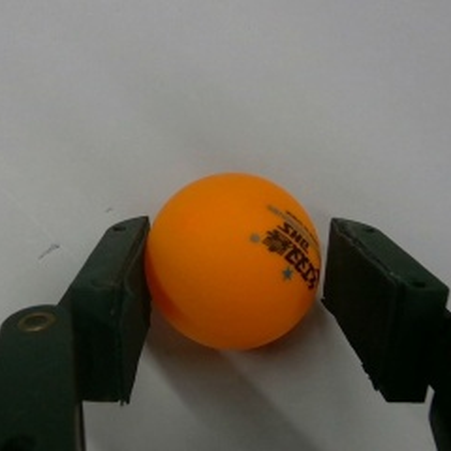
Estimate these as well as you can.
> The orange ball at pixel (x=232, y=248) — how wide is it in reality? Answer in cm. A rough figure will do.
3 centimeters
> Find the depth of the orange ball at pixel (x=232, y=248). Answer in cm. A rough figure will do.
7 centimeters
